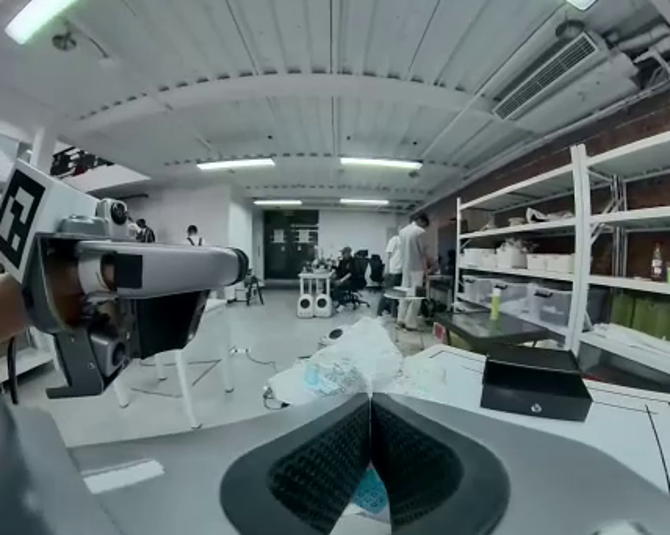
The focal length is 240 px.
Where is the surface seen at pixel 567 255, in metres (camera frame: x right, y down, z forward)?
(1.778, -0.109, 1.310)

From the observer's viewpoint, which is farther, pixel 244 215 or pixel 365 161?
pixel 244 215

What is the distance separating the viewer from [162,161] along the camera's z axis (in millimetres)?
4023

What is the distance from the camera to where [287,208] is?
6.06 m

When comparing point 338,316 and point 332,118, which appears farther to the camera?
point 338,316

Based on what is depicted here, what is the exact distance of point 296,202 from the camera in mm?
5950

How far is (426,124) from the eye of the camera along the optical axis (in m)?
2.84

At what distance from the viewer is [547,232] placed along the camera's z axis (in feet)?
6.18

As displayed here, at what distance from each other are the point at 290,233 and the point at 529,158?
5.30 meters

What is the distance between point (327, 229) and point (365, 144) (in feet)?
8.51

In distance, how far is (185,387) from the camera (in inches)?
51.28

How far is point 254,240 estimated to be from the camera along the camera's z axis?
6333 millimetres

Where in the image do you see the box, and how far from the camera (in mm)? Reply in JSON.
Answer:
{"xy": [537, 384], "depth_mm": 429}

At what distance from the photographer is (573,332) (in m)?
1.19

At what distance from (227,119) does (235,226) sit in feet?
10.34

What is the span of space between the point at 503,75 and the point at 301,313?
4382 mm

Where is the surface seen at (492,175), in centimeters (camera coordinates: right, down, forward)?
(254.9, -155.6, 324.7)

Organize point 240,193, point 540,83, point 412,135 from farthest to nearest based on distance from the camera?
point 240,193 > point 412,135 > point 540,83
